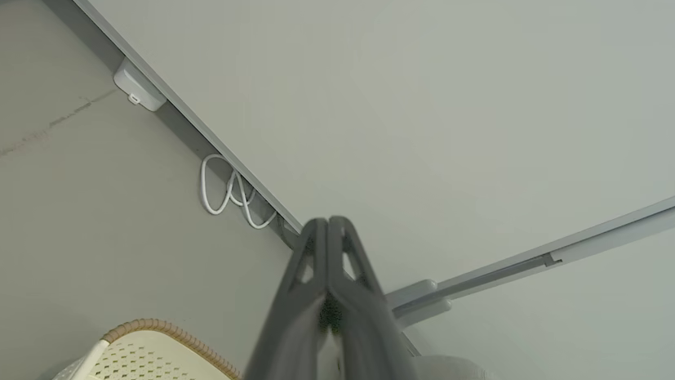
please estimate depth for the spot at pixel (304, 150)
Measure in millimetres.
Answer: 765 millimetres
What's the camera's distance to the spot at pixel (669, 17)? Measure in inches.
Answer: 22.1 inches
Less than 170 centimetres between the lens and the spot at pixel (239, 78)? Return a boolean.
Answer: true
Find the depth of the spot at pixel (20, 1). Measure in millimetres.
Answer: 633 millimetres
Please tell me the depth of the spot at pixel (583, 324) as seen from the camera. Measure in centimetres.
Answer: 93.8 centimetres
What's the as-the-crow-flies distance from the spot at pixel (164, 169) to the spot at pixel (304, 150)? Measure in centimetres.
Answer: 25.8 centimetres
